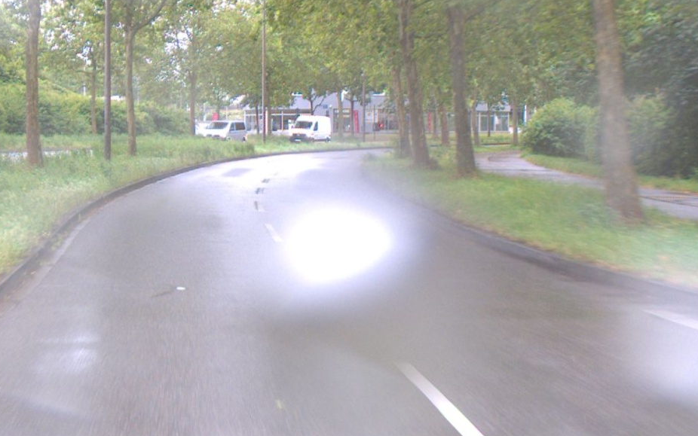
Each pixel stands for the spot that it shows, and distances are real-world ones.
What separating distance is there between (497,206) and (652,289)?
22.6ft

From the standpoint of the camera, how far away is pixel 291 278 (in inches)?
497

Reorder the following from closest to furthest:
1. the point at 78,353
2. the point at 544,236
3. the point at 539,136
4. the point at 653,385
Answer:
the point at 653,385
the point at 78,353
the point at 544,236
the point at 539,136

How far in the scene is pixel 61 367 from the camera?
332 inches

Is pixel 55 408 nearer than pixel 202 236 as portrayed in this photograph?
Yes

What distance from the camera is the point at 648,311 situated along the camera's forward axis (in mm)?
11444

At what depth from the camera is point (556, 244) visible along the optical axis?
51.2ft

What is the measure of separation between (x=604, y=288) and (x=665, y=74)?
97.8 ft

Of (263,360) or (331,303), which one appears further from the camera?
(331,303)

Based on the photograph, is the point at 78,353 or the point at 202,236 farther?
the point at 202,236

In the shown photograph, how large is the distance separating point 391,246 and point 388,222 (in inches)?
163

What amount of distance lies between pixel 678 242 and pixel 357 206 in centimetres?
1045

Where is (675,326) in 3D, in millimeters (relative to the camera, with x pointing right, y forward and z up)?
(2720, 10635, -851)

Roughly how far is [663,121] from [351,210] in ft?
80.4

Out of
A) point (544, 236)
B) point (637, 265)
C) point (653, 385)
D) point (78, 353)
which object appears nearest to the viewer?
point (653, 385)

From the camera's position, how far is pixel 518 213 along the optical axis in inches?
721

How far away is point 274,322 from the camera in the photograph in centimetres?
985

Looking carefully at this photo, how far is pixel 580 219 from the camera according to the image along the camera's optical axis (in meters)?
17.9

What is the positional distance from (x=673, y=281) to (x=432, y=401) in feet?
20.3

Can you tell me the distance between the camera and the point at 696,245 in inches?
542

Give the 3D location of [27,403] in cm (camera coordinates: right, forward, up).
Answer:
(-227, 853, -126)

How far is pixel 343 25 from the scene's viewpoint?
54794mm

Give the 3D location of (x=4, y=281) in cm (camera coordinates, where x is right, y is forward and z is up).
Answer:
(-306, 1065, -55)
